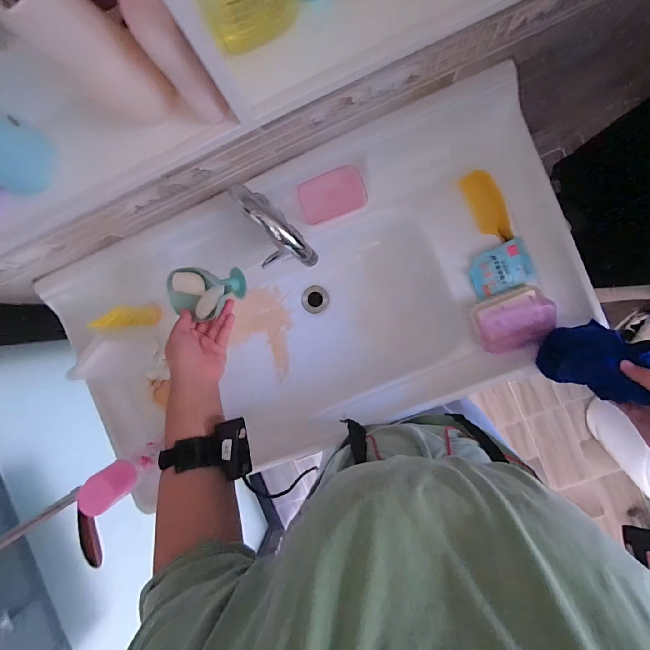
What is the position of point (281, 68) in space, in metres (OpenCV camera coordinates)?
(-0.036, -0.208, 0.284)

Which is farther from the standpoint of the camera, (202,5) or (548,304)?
(548,304)

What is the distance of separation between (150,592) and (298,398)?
42.7 cm

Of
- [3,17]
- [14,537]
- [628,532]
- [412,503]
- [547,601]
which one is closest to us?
[3,17]

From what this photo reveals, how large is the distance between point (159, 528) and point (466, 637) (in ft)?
1.12

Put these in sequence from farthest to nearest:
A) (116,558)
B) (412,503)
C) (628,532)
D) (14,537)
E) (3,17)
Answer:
(116,558) → (14,537) → (628,532) → (412,503) → (3,17)

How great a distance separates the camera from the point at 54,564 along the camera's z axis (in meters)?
0.59

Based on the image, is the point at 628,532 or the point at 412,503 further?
the point at 628,532

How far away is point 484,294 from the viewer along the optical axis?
0.61 meters

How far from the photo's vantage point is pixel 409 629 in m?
0.21

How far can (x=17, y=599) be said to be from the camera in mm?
533

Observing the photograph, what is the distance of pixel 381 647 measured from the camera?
204 millimetres

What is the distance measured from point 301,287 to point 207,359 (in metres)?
0.34

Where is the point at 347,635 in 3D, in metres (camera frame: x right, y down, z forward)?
(0.013, 0.186, 0.209)

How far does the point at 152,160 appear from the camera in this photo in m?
0.32

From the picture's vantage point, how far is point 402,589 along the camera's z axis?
0.755ft

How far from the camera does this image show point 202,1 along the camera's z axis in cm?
22.5

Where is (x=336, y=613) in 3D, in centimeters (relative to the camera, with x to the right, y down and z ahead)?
(0.7, 18.1, 21.9)

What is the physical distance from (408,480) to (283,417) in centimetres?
47.1

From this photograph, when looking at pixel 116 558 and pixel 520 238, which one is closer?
pixel 520 238

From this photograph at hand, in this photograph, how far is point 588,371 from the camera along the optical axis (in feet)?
1.58

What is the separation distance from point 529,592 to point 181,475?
363 millimetres

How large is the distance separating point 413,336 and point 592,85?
664mm
